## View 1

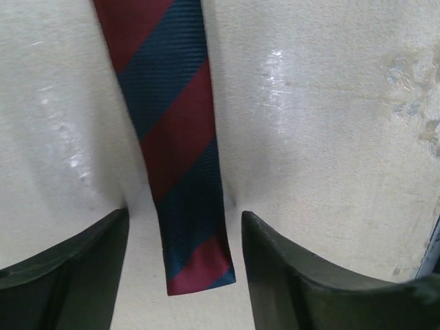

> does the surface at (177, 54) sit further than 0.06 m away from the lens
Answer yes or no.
yes
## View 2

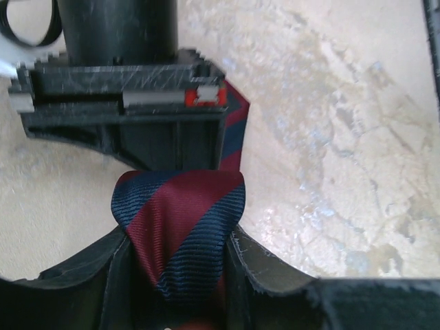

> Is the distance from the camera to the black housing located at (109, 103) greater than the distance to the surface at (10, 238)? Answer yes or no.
no
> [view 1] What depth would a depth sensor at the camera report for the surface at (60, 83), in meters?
0.110 m
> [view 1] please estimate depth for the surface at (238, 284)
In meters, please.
0.198 m
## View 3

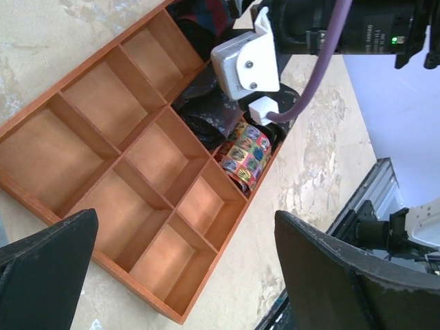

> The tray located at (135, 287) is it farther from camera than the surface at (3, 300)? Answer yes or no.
yes
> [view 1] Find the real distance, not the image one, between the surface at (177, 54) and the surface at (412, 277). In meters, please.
0.239 m
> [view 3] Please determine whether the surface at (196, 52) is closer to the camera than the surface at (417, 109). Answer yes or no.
yes
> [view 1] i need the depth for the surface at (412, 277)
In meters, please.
0.233 m
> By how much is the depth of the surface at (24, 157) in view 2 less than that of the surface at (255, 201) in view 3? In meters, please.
0.287 m
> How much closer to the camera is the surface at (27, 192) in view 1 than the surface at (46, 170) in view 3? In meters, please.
0.156 m
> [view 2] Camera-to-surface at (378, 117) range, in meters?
0.280 m
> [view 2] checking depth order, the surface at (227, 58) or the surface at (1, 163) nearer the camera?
the surface at (1, 163)
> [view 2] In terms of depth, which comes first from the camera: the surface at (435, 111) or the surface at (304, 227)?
the surface at (304, 227)
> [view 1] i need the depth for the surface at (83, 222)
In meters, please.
0.146 m
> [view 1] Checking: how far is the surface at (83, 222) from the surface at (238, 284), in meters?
0.109 m
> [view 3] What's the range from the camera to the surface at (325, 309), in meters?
0.091 m
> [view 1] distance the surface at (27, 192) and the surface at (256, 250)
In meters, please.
0.106 m
